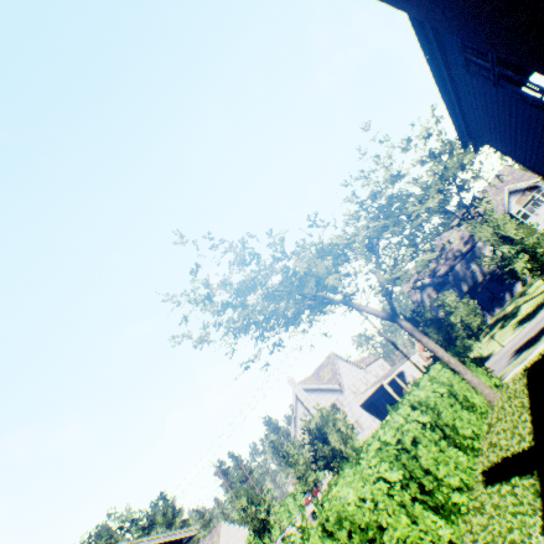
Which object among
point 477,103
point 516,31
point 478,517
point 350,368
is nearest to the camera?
point 516,31

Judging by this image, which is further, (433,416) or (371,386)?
(371,386)

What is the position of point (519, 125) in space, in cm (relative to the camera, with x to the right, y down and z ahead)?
(637, -384, 1021)

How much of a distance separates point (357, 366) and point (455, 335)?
130ft

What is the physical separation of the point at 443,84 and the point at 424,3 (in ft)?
15.3

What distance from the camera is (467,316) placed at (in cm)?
3531

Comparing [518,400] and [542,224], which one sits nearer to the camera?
[518,400]

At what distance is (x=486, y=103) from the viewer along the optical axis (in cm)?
1021

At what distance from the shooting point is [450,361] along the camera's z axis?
61.5 feet

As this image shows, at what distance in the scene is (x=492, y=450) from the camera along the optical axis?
489 inches

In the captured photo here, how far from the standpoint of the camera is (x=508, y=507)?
337 inches

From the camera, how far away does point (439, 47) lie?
835 centimetres

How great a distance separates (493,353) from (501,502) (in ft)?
102

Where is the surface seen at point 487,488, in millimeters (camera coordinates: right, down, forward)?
(4968, 4920, 10211)

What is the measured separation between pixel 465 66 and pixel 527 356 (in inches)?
804

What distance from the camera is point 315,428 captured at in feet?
104

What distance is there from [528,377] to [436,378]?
3.37m

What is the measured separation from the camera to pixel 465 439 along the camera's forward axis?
13193 mm

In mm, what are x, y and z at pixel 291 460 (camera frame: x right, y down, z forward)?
(1913, 19374, 44699)

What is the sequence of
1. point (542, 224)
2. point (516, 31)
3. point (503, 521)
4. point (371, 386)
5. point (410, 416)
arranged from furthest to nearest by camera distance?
point (371, 386)
point (542, 224)
point (410, 416)
point (503, 521)
point (516, 31)

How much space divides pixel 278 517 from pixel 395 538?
247ft

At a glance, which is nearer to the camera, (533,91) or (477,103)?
(477,103)

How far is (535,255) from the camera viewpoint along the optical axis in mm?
24057
